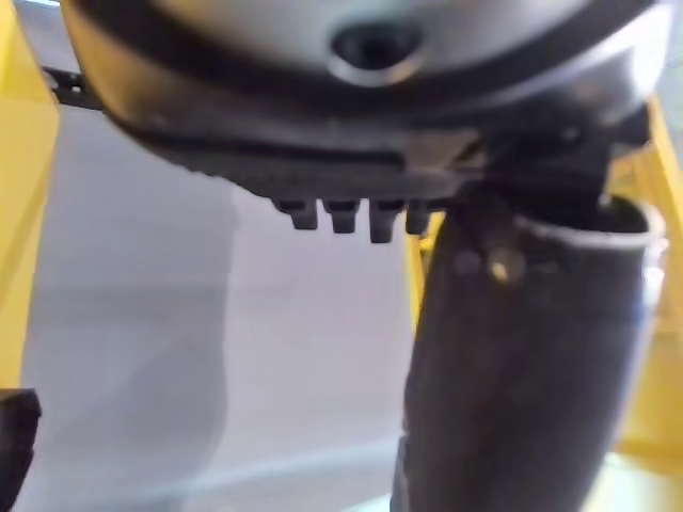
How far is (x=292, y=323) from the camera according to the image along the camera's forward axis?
557 millimetres

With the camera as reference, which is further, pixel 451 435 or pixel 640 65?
pixel 451 435

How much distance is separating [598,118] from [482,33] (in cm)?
2.1

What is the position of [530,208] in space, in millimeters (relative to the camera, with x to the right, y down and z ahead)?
(29, -11, 53)

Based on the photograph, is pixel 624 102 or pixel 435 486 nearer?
pixel 624 102

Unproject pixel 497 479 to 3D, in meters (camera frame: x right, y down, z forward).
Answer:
(0.025, 0.037, 0.057)

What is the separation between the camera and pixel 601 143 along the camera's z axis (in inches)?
1.90

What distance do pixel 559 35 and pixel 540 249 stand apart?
0.093 ft

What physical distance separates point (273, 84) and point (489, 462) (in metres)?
0.07

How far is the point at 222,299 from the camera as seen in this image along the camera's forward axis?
0.52m

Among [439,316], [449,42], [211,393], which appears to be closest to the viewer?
[449,42]

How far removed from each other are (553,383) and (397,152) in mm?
44

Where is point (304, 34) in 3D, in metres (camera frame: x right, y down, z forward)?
(-0.006, -0.029, 0.040)

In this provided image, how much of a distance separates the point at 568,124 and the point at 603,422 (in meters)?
0.05

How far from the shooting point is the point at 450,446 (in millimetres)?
62

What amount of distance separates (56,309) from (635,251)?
0.58 meters

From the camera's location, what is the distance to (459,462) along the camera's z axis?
2.42 inches

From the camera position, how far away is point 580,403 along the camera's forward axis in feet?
0.16

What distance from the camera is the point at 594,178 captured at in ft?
0.17

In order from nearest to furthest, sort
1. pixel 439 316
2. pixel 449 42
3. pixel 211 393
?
pixel 449 42 → pixel 439 316 → pixel 211 393

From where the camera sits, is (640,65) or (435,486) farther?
(435,486)

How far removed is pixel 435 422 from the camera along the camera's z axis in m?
0.06

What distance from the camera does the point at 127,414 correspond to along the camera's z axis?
442 mm
